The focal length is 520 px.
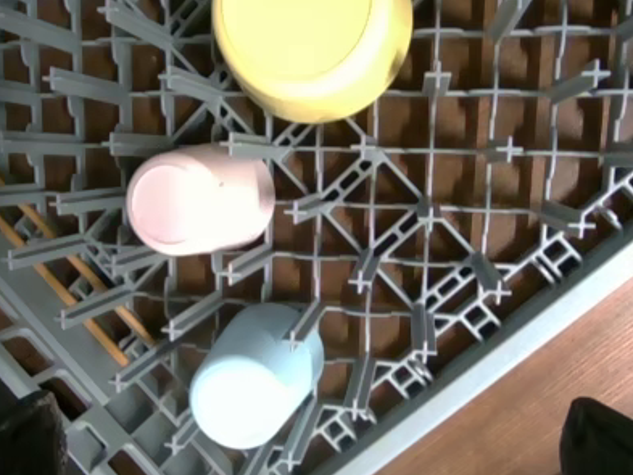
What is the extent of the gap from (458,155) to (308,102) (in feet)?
0.396

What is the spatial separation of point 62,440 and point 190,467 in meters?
0.335

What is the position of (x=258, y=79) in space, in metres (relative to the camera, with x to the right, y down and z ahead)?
(-0.032, -0.087, 0.286)

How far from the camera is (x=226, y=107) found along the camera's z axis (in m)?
0.370

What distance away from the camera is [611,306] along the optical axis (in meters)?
0.360

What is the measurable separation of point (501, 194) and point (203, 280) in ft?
0.740

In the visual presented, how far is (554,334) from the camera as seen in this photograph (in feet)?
1.125

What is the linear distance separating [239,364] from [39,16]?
12.30 inches

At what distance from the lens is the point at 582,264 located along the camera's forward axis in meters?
0.343

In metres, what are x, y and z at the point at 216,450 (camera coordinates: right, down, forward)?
(-0.079, 0.169, 0.416)

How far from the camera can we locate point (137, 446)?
37.1cm

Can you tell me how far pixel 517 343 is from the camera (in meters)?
0.347

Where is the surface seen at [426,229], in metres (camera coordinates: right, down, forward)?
(0.075, -0.006, 0.359)

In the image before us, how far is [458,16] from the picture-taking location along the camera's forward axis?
345mm

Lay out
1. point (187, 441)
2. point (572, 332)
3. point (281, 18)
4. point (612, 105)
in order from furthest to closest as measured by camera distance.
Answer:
1. point (187, 441)
2. point (572, 332)
3. point (612, 105)
4. point (281, 18)

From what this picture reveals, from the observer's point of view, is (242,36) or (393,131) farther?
(393,131)

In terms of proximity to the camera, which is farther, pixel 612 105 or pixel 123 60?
pixel 123 60

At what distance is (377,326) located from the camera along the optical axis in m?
0.382

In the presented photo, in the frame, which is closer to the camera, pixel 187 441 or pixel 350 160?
pixel 350 160

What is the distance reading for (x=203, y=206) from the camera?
0.288m

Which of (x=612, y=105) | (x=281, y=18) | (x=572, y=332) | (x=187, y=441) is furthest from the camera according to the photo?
(x=187, y=441)

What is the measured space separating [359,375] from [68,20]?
339mm

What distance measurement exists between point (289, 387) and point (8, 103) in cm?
31.7
